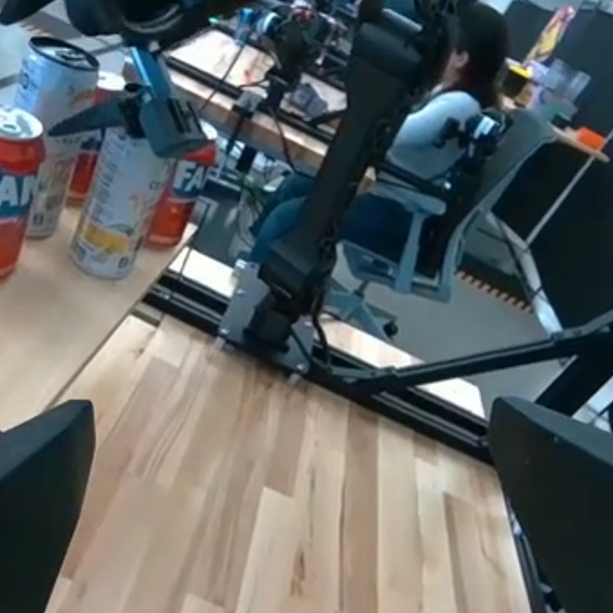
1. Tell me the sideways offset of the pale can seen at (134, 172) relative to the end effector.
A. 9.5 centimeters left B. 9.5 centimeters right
A. 9.5 centimeters left
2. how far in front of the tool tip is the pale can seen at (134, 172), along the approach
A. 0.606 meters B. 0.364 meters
B. 0.364 meters
